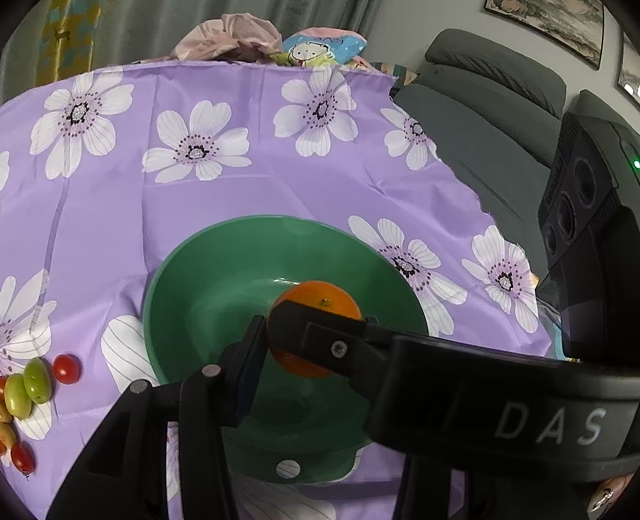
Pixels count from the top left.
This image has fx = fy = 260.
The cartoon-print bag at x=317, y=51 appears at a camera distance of 0.461 m.
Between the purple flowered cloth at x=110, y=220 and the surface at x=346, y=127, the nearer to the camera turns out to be the purple flowered cloth at x=110, y=220.
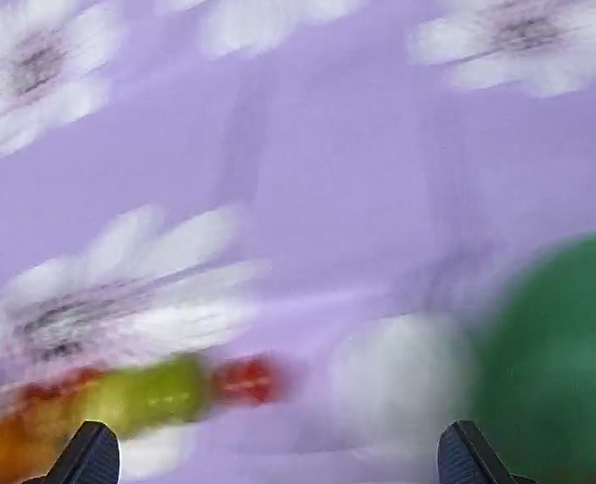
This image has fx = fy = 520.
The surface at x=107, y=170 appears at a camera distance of 0.478 m.
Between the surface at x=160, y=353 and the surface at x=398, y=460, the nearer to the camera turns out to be the surface at x=398, y=460.
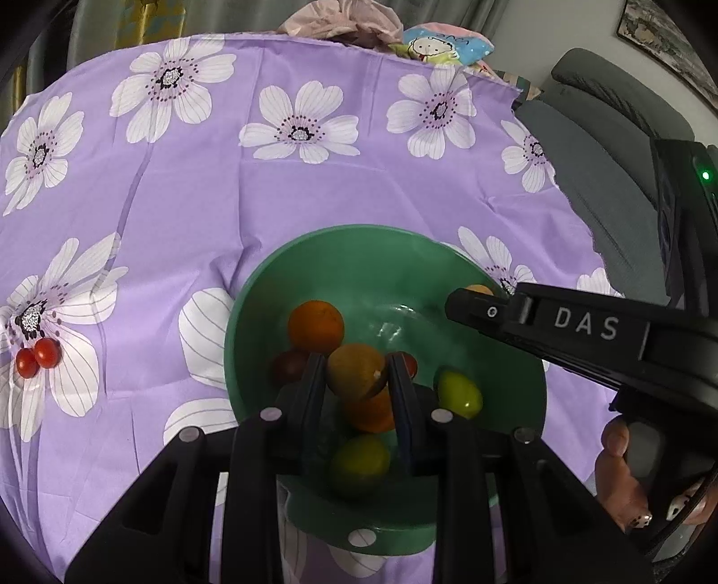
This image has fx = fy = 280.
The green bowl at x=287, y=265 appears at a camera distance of 0.175 m.
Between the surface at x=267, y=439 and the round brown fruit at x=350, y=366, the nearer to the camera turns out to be the surface at x=267, y=439.
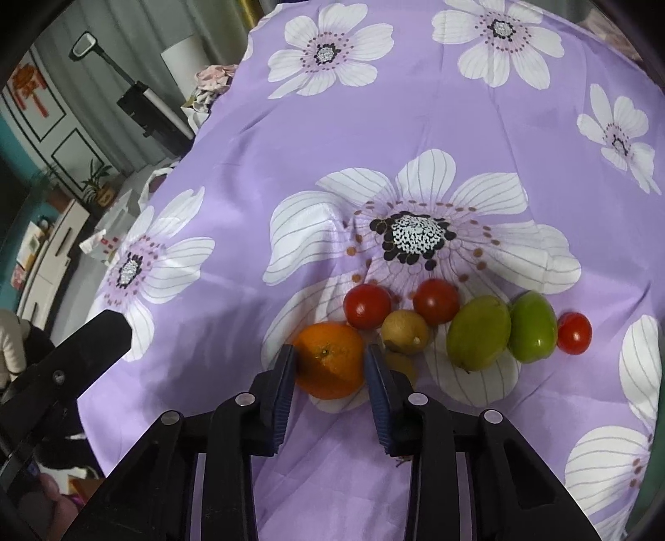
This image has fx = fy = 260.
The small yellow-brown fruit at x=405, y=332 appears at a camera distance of 0.130 m.
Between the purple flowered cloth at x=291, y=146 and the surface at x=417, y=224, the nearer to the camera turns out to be the surface at x=417, y=224.
